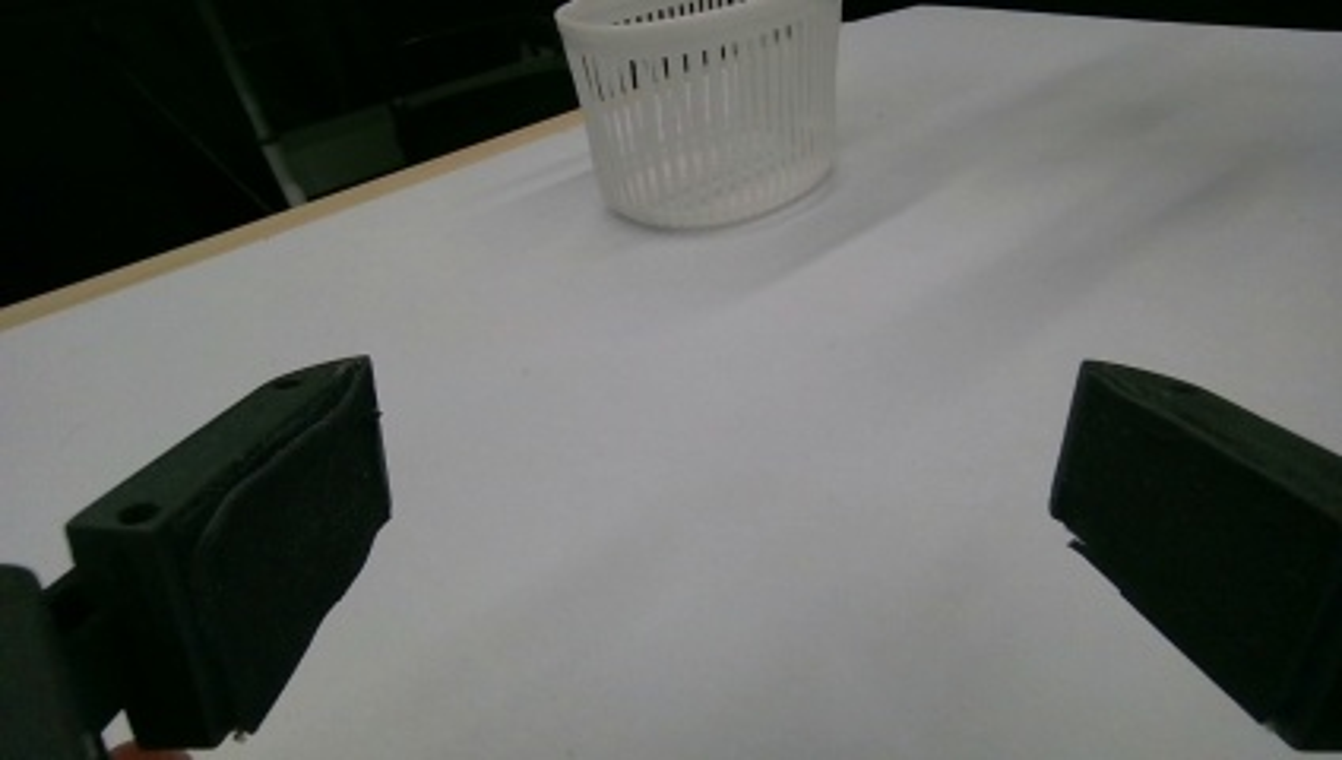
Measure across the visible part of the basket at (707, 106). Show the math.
True size ≈ 12.0 cm
Opposite edges: (583, 115), (834, 115)
Size in pixels = 834 - 583 = 251 px
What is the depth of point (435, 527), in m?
0.203
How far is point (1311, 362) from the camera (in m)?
0.216
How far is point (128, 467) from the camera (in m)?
0.240
